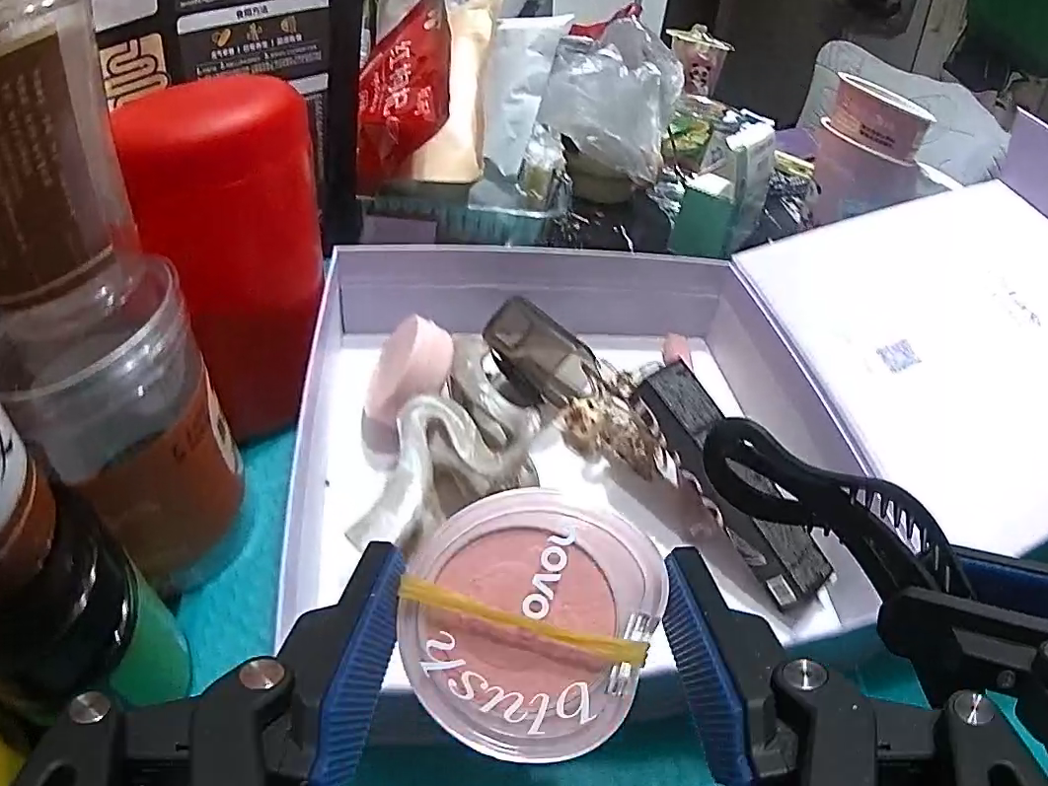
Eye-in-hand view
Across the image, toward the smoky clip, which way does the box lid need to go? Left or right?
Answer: left
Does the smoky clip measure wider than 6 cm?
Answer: no
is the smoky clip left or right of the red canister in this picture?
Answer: right
